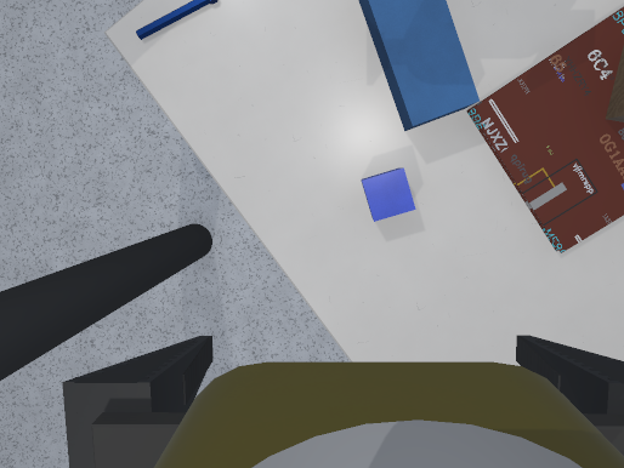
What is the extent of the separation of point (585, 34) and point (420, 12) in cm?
13.8

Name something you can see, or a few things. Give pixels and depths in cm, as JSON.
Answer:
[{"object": "book", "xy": [573, 131], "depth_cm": 34.4}, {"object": "cube", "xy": [387, 194], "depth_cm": 34.0}, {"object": "block", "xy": [415, 38], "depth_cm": 30.9}, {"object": "hex key", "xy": [185, 9], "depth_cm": 35.7}]

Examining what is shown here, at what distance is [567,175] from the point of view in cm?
34.9

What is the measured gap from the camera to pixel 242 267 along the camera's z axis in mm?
1148

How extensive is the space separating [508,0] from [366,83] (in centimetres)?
12.9

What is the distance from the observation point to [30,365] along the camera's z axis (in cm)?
123.8

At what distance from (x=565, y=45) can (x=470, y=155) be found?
4.40 inches

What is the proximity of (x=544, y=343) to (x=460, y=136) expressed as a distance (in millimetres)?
250

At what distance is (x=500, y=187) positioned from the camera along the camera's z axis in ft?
1.195

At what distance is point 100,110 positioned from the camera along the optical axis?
3.671 ft

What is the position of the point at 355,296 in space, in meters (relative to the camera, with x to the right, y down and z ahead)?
(0.038, 0.054, 0.389)

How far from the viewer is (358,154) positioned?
37.0 cm

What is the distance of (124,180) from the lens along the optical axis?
1140mm

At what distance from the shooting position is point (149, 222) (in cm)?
115.1

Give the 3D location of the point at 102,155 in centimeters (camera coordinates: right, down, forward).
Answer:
(-52.8, -19.9, 113.5)
